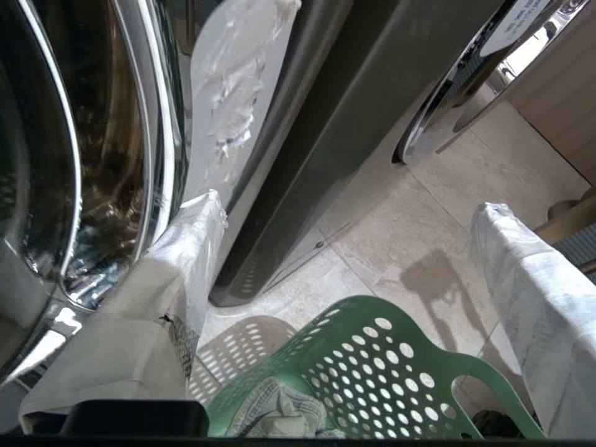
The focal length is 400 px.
Along the camera's viewing axis, the basket near 388,372 is 50 cm out.
Along the camera's viewing axis, point 221,69 is 10 cm out.
Along the camera's viewing axis, the clothes near 276,415 is 60 cm out.
Along the camera's viewing axis, point 280,84 is 17 cm out.
Along the camera's viewing axis, point 266,332 is 68 cm out.
Along the camera's viewing axis, point 233,360 is 64 cm out.
In the depth comparison of point 239,46 and point 300,308, the closer one is point 239,46.
